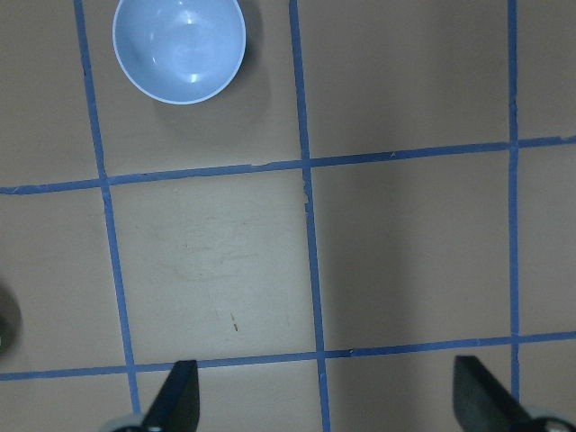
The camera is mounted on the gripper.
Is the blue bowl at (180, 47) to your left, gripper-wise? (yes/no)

Yes.

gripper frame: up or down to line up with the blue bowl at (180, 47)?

Up.

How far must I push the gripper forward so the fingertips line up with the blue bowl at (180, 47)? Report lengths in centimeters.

33.0 centimeters.

